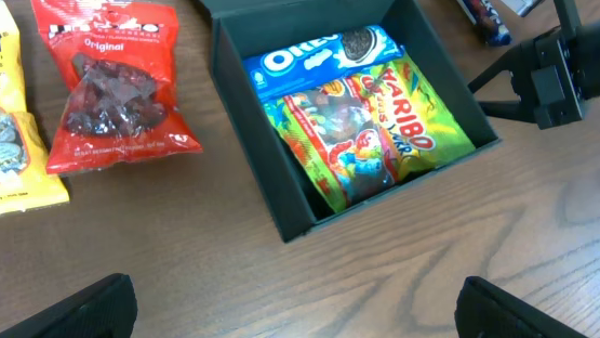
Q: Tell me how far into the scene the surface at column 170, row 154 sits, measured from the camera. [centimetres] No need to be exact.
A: Approx. 28 cm
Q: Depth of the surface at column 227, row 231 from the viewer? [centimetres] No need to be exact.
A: Approx. 30 cm
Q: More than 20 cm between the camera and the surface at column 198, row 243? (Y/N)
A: Y
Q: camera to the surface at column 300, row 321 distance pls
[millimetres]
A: Approx. 294 mm
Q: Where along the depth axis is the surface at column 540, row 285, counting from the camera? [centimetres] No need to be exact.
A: Approx. 37 cm
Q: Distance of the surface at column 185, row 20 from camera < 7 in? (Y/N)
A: N
